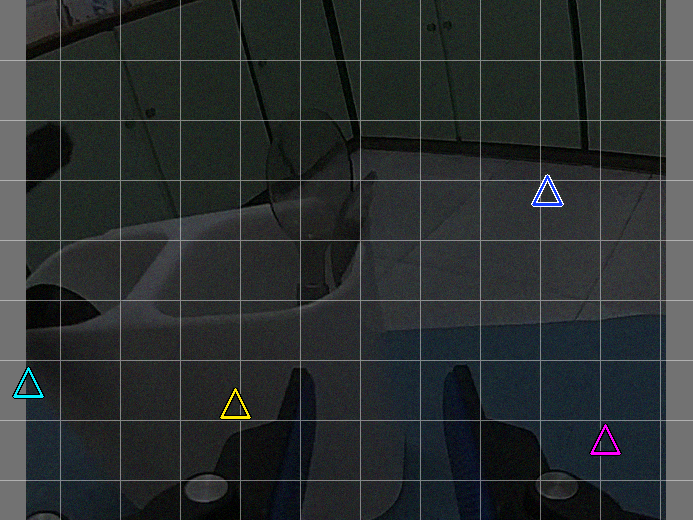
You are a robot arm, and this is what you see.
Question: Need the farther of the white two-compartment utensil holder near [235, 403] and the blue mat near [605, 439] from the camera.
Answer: The blue mat

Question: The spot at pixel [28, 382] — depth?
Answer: 36.9 cm

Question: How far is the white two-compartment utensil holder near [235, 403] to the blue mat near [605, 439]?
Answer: 16.4 cm

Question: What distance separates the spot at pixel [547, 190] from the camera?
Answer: 152.1 cm

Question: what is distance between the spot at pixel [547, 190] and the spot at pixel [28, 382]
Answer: 144.7 cm

